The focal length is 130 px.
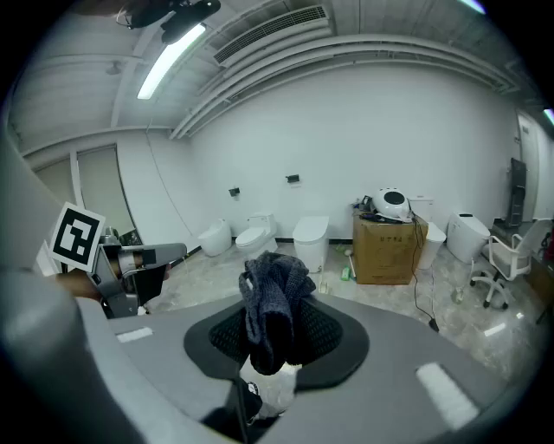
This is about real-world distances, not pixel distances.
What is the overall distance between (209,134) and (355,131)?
2.500 m

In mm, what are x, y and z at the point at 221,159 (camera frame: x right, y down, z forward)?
(-1047, -1218, 2214)

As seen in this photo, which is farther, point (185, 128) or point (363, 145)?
point (185, 128)

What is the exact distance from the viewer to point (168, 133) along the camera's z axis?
189.2 cm

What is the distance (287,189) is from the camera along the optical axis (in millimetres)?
1967

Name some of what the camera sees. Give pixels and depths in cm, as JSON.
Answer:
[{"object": "dark knitted cloth", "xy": [272, 298], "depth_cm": 7.7}]

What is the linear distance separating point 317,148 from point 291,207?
0.946 meters

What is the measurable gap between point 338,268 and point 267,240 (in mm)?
1063

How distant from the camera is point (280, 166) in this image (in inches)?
73.64

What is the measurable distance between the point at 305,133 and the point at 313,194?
87.4 cm

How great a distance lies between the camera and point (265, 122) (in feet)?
5.519

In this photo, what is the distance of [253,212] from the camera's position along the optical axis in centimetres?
238.0

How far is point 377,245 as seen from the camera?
944 mm

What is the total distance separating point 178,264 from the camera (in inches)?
87.69

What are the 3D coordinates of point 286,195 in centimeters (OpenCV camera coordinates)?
(14.7, -44.0, 201.3)

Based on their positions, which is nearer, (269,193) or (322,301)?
(322,301)

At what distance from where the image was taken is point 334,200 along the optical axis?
1.750 m

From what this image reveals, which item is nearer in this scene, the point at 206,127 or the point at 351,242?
the point at 351,242
